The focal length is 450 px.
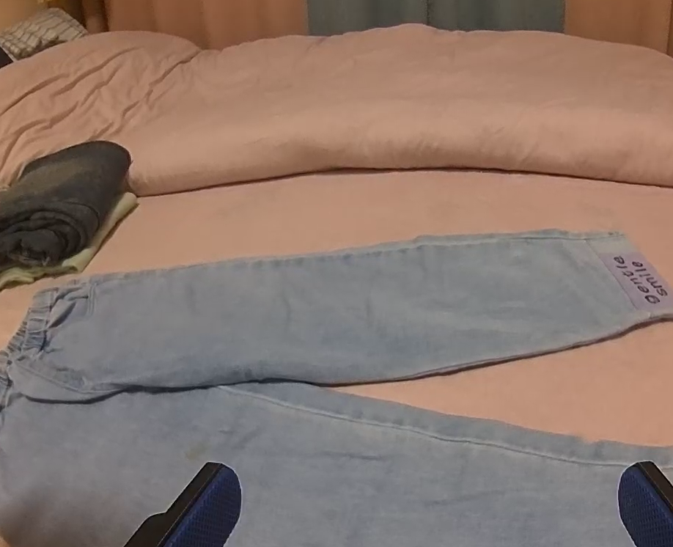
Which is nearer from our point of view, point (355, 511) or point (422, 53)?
point (355, 511)

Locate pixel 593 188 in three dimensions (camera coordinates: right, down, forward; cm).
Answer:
(31.1, -11.6, 49.0)

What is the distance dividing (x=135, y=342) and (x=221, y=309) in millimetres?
90

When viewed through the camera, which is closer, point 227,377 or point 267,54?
point 227,377

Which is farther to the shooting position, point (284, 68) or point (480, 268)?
point (284, 68)

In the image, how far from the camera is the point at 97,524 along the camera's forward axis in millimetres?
247

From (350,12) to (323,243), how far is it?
1.008 m

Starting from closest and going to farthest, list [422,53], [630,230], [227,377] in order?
[227,377]
[630,230]
[422,53]

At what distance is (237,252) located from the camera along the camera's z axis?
49.1 centimetres

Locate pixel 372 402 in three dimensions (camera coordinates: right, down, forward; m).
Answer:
(0.023, 0.088, 0.299)

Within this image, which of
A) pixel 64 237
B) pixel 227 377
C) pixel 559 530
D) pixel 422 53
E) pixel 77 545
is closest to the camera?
pixel 559 530

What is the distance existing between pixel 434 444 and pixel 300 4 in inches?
52.11

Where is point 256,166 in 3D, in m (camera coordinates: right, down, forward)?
(-0.116, -0.150, 0.618)

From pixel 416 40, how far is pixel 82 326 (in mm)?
933

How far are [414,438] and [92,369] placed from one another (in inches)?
11.81

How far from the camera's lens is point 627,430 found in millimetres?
236

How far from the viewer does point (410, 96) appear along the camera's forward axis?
621 millimetres

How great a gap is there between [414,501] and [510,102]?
52.3 centimetres

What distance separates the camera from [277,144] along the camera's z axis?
1.972 ft

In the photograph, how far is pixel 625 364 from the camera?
281mm

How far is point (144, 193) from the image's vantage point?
2.231 ft

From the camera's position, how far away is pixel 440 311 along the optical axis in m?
0.360

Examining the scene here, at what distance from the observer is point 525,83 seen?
0.657 meters
